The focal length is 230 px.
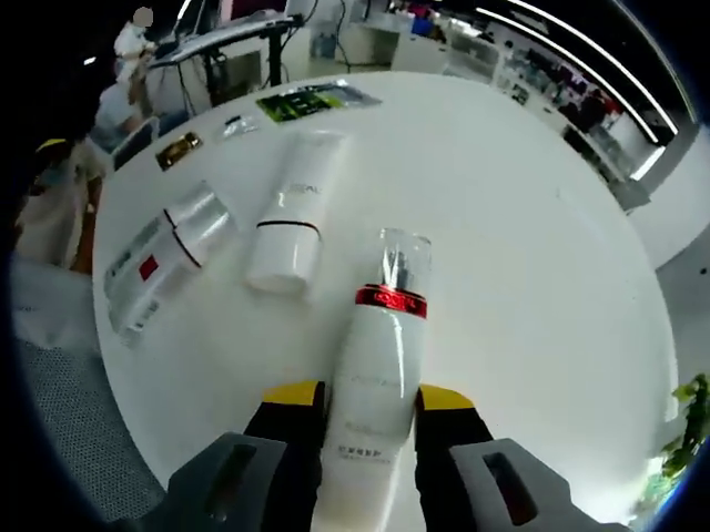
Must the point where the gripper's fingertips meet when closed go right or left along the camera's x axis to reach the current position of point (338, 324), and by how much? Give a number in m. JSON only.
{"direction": "left", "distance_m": 0.030}

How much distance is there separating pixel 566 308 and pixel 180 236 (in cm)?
34.6

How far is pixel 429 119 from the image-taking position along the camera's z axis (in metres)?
0.284

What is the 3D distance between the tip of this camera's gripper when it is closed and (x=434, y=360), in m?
0.033

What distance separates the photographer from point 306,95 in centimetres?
26.6

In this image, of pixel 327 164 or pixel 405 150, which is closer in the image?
pixel 327 164

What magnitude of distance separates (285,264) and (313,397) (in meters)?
0.071

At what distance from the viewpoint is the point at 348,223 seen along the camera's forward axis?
17.4 cm

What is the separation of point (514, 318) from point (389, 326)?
0.426ft

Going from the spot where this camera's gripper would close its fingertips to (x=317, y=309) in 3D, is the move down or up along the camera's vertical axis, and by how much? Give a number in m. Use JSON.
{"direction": "up", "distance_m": 0.035}

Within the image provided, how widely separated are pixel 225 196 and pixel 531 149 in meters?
0.529

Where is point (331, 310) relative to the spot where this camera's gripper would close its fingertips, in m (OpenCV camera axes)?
(-0.035, -0.035, 0.016)

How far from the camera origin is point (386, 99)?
0.294 meters

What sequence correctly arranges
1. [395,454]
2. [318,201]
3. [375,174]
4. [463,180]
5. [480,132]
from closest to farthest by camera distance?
[395,454] < [318,201] < [375,174] < [463,180] < [480,132]

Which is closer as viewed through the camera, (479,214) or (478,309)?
(478,309)

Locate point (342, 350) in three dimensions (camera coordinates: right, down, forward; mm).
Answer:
(-12, 32, 97)

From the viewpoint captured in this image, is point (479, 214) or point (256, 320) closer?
point (256, 320)

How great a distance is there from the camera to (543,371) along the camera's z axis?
0.149m

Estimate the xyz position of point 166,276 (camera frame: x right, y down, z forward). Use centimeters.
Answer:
(-12.9, -0.1, 10.9)

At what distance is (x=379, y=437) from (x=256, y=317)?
0.327 feet

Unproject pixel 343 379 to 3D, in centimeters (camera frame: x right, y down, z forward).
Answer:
(-1.1, 4.2, 9.0)

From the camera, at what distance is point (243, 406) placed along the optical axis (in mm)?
108

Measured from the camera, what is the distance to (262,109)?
0.784ft

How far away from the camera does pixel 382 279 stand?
0.365 ft

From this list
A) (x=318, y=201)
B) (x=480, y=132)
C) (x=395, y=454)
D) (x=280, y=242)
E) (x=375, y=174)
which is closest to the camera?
(x=395, y=454)

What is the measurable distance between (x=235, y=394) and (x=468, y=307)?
0.167 metres

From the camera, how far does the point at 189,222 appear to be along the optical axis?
4.93 inches
